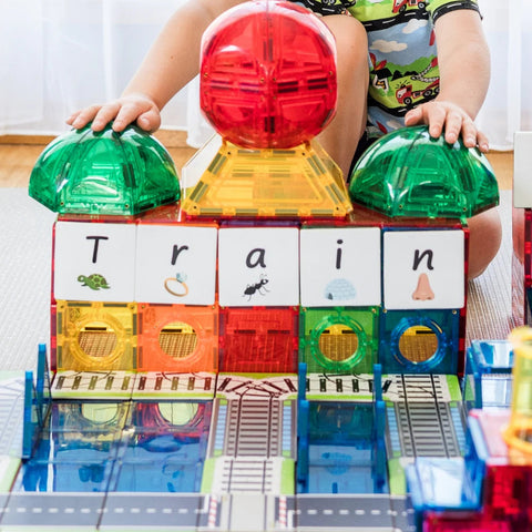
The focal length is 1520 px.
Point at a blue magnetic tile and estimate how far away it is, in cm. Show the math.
Location: (63, 477)
Edge pixels: (16, 480), (110, 476)
Size in pixels = sqrt((110 - 16)^2 + (480 - 476)^2) = 94 px
True size: about 7.5 cm
Distance = focal length * true size / size in pixels = 1520 * 7.5 / 94 = 121.3 cm
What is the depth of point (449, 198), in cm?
133.8
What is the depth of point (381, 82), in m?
1.734
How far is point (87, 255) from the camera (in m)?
1.338
